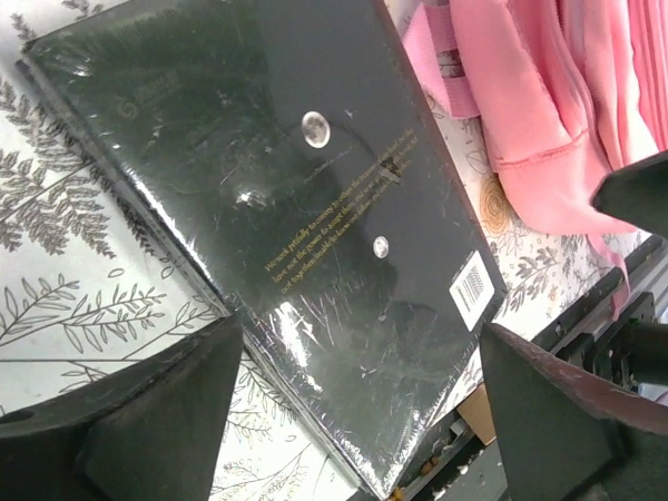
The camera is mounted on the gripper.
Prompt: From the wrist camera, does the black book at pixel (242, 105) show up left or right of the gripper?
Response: Left

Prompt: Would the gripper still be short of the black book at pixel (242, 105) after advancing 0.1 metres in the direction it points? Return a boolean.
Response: False

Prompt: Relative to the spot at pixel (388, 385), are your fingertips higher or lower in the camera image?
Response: Higher

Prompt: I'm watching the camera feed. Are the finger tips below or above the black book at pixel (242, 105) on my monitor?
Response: Below

